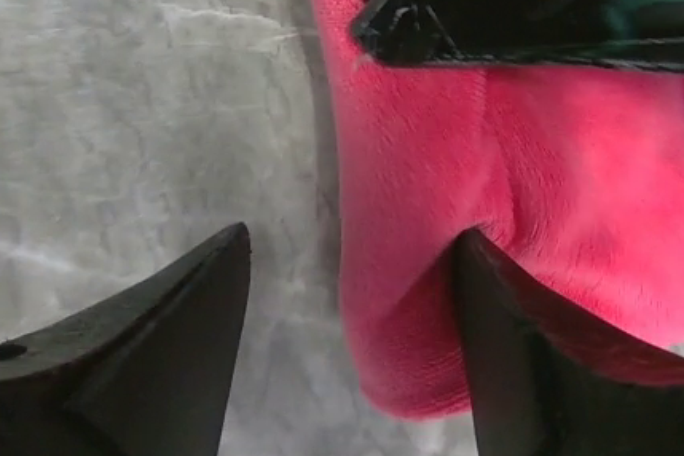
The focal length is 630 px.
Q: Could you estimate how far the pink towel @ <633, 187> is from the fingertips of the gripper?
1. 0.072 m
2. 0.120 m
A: 1.
